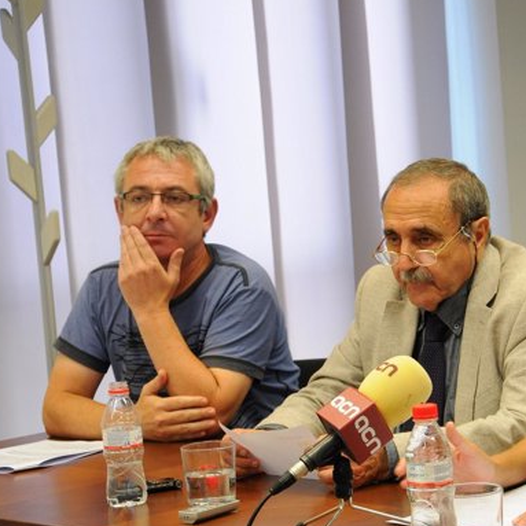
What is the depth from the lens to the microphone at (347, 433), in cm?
167.7
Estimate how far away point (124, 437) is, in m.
2.109
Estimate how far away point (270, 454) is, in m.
2.168
